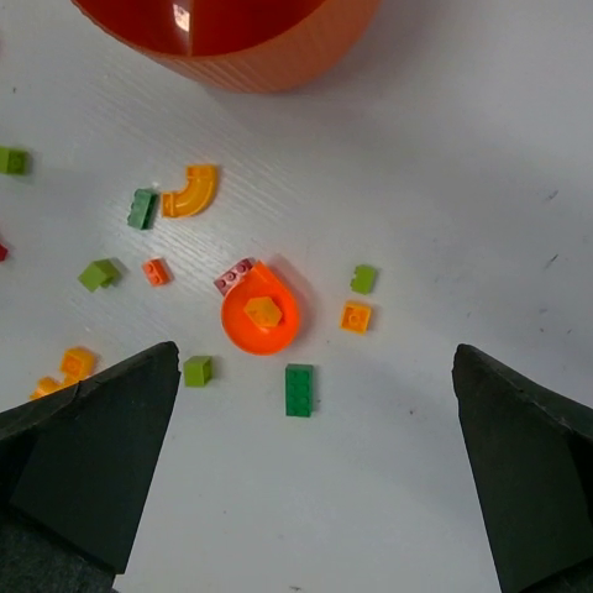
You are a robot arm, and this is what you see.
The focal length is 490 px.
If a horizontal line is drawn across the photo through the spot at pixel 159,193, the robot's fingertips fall below it.
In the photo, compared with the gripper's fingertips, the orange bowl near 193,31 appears higher.
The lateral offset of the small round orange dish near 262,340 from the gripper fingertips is 37 mm to the left.
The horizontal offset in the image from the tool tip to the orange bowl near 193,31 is 50 mm to the left.
